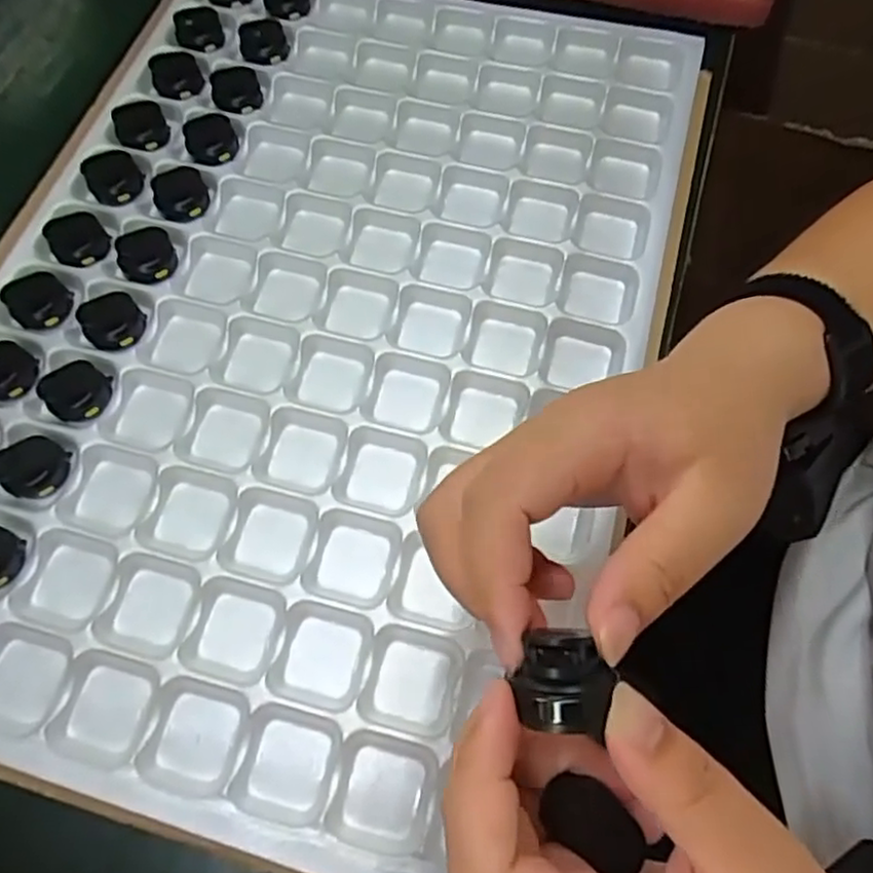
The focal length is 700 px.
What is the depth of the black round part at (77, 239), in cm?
39.9
